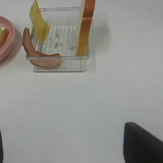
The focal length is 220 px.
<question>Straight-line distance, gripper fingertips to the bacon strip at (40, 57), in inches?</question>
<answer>13.4 in</answer>
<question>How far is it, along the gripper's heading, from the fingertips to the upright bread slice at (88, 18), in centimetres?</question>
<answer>33.9 cm</answer>
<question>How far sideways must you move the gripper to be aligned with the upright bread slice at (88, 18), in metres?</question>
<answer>Right 0.063 m</answer>
